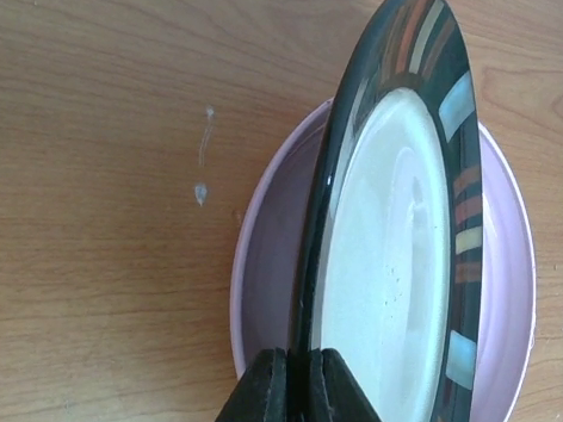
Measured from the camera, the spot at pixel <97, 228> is 17 centimetres away.
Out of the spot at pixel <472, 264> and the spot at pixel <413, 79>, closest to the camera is the spot at pixel <413, 79>.
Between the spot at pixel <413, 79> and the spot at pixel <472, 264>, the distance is 11 centimetres.
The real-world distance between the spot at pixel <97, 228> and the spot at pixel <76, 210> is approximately 1 centimetre.
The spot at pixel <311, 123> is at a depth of 19 centimetres.
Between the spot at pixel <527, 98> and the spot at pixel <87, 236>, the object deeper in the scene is the spot at pixel <527, 98>.
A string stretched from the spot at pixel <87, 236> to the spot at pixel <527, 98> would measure 31 centimetres.
